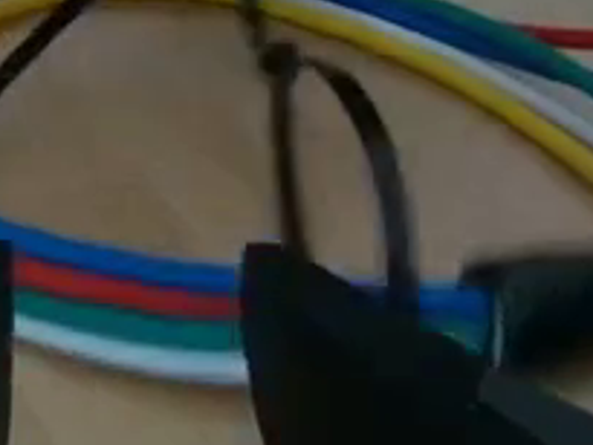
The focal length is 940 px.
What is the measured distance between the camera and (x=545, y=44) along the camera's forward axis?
231 millimetres

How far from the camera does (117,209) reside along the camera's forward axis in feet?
0.580

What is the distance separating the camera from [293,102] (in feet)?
0.686

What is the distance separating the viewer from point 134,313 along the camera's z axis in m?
0.154

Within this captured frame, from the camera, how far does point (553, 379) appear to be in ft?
0.577

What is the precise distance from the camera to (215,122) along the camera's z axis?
200mm

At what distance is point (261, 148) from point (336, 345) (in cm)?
11.6

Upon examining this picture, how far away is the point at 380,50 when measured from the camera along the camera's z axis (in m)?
0.227

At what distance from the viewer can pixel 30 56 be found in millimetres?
188

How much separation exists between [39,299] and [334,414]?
3.15 inches

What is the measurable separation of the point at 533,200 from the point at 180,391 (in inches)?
3.44

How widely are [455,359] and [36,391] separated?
8.7 centimetres

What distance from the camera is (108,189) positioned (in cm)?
18.0

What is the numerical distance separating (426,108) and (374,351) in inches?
5.60

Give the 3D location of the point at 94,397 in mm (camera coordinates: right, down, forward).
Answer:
(-32, 28, 150)

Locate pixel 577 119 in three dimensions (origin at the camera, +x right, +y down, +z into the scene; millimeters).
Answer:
(58, -23, 221)

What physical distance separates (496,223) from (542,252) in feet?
0.038

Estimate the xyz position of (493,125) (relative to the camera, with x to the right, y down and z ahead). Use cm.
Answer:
(4.1, -2.2, 21.9)
